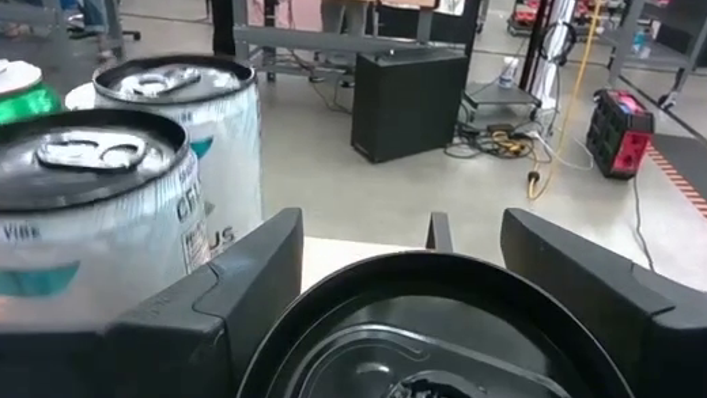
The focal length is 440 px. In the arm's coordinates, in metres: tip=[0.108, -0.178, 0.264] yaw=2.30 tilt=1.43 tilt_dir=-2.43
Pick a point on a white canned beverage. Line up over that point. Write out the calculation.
White canned beverage: pixel (75, 235)
Where the gripper would land: (417, 230)
Offset right in the picture ≈ -0.076 m
Offset up in the picture ≈ -0.013 m
Picture right, in the arm's axes = (cos(yaw), sin(yaw)) = (cos(2.30), sin(2.30)) = (-0.666, 0.746)
Picture up, in the arm's axes = (-sin(yaw), cos(yaw)) = (-0.746, -0.666)
Move = offset right · picture right + offset up · picture up = -0.076 · (-0.666, 0.746) + (-0.013) · (-0.746, -0.666) = (0.060, -0.048) m
Target = tip + move = (0.108, -0.178) + (0.060, -0.048) = (0.168, -0.226) m
Distance to move = √(0.060² + (-0.048)²) = 0.077 m
Lined up to begin with (within 0.02 m)? 0.077 ≥ 0.02, so no
